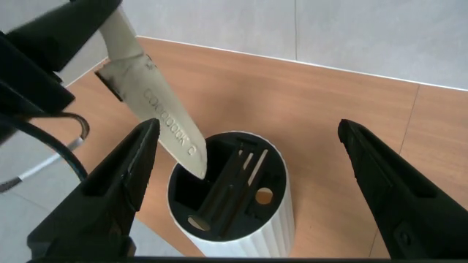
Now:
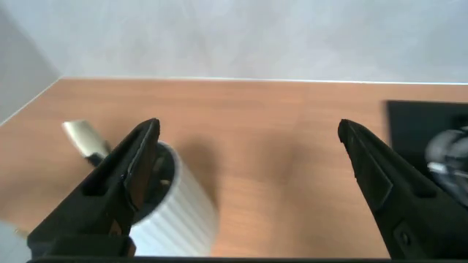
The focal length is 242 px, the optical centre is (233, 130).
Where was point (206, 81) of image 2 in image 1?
[295, 58]
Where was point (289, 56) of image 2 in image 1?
[419, 44]
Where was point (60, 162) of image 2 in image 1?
[134, 119]
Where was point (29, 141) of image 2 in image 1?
[108, 91]
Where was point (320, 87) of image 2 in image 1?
[448, 89]
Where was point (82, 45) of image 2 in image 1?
[168, 0]
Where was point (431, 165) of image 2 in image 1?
out of view
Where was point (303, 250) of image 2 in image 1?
out of view
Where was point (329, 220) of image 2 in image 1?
out of view
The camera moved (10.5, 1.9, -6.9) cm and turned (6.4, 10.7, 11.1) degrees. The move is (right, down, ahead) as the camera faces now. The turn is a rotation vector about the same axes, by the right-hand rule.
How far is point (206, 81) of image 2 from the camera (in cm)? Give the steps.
Match in image 1: (295, 58)
Lens distortion: small
Without the rotation = (295, 58) rotated by (-6.4, -10.7, -11.1) degrees = (236, 82)
Shift in x = 236 - 206 = 30 px
Pixels from centre = 236 - 233 = 3 px
Depth = (focal length * move right - pixels from centre * move ahead) / shift = (242 * 10.5 - 3 * (-6.9)) / 30 = (2541 - (-20.7)) / 30 = 2561.7 / 30 = 85.4 cm
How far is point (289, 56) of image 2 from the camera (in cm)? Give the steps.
Match in image 1: (419, 44)
Lens distortion: small
Without the rotation = (419, 44) rotated by (-6.4, -10.7, -11.1) degrees = (337, 55)
Shift in x = 337 - 289 = 48 px
Pixels from centre = 337 - 233 = 104 px
Depth = (focal length * move right - pixels from centre * move ahead) / shift = (242 * 10.5 - 104 * (-6.9)) / 48 = (2541 - (-717.6)) / 48 = 3258.6 / 48 = 67.9 cm
